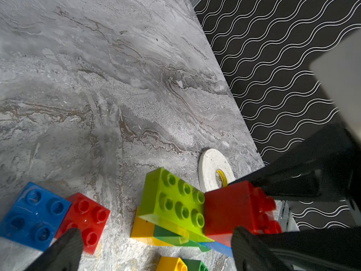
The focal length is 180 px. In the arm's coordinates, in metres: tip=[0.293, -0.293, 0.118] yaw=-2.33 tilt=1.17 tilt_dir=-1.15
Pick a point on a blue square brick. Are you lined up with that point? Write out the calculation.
Blue square brick: pixel (33, 216)
Where the gripper would land, going straight down: (100, 244)
Offset right in the image ≈ -0.048 m
Offset up in the image ≈ 0.013 m
Image right, in the arm's axes = (cos(yaw), sin(yaw)) = (cos(-2.33), sin(-2.33)) = (-0.688, -0.725)
Image up, in the arm's axes = (-sin(yaw), cos(yaw)) = (0.725, -0.688)
Move = offset right · image right + offset up · image up = -0.048 · (-0.688, -0.725) + 0.013 · (0.725, -0.688) = (0.042, 0.026) m
Target = tip + move = (0.293, -0.293) + (0.042, 0.026) = (0.335, -0.267) m
Distance to move = √(0.042² + 0.026²) = 0.049 m
Lined up (within 0.02 m)? 0.049 ≥ 0.02, so no
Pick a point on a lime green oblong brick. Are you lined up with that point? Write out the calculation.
Lime green oblong brick: pixel (173, 202)
Where the gripper would land, going straight down: (100, 244)
Offset right in the image ≈ 0.024 m
Offset up in the image ≈ 0.023 m
Image right, in the arm's axes = (cos(yaw), sin(yaw)) = (cos(-2.33), sin(-2.33)) = (-0.688, -0.725)
Image up, in the arm's axes = (-sin(yaw), cos(yaw)) = (0.725, -0.688)
Move = offset right · image right + offset up · image up = 0.024 · (-0.688, -0.725) + 0.023 · (0.725, -0.688) = (0.000, -0.033) m
Target = tip + move = (0.293, -0.293) + (0.000, -0.033) = (0.293, -0.326) m
Distance to move = √(0.000² + (-0.033)²) = 0.033 m
Lined up (within 0.02 m)? 0.033 ≥ 0.02, so no
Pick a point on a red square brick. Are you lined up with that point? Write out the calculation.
Red square brick: pixel (85, 218)
Where the gripper would land, going straight down: (100, 244)
Offset right in the image ≈ -0.014 m
Offset up in the image ≈ 0.015 m
Image right, in the arm's axes = (cos(yaw), sin(yaw)) = (cos(-2.33), sin(-2.33)) = (-0.688, -0.725)
Image up, in the arm's axes = (-sin(yaw), cos(yaw)) = (0.725, -0.688)
Move = offset right · image right + offset up · image up = -0.014 · (-0.688, -0.725) + 0.015 · (0.725, -0.688) = (0.021, 0.000) m
Target = tip + move = (0.293, -0.293) + (0.021, 0.000) = (0.314, -0.293) m
Distance to move = √(0.021² + 0.000²) = 0.021 m
Lined up (within 0.02 m)? 0.021 ≥ 0.02, so no
